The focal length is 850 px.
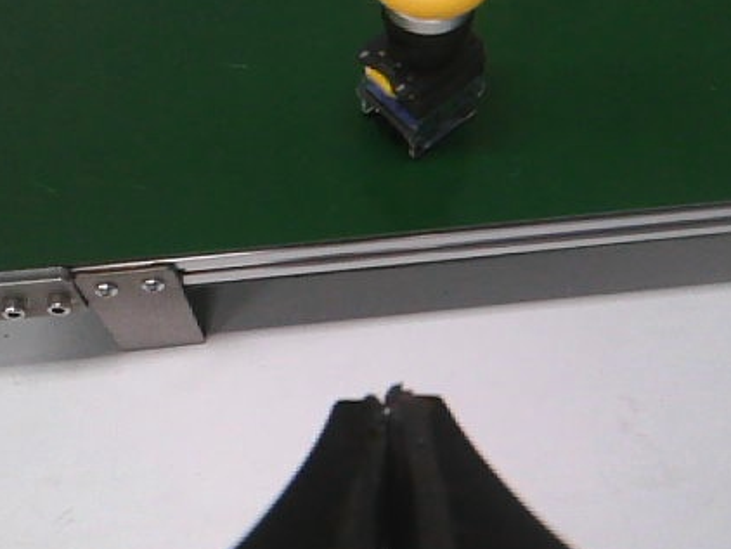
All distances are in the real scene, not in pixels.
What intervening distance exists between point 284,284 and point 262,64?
9.3cm

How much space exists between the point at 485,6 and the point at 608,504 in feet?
0.66

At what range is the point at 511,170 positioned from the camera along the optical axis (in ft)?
1.01

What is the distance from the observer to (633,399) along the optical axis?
34.6cm

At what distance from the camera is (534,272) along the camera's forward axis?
0.37m

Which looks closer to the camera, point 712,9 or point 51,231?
point 51,231

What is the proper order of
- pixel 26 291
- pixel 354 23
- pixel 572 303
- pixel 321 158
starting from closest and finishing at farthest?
pixel 26 291
pixel 321 158
pixel 354 23
pixel 572 303

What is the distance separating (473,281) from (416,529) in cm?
29.0

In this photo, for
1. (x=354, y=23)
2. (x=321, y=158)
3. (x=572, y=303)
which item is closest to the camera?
(x=321, y=158)

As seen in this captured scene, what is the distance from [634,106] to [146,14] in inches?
7.63

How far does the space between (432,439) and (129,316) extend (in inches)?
9.55

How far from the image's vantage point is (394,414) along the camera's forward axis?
0.343 ft

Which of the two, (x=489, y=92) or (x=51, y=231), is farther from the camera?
(x=489, y=92)

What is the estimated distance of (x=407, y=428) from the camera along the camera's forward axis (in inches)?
3.91

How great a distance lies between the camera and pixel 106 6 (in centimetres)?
34.2

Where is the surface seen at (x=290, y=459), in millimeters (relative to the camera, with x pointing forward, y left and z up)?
(334, 29, -72)

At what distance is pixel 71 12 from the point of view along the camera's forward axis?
0.34 meters

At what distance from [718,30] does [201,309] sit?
0.24 meters

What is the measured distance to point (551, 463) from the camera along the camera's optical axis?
1.099 ft

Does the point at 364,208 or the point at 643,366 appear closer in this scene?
the point at 364,208

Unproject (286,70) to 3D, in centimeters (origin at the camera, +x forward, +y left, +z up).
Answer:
(32.9, 3.0, 7.9)

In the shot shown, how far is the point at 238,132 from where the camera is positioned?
0.32 m

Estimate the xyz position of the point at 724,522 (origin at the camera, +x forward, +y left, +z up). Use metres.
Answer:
(0.325, -0.136, -0.094)
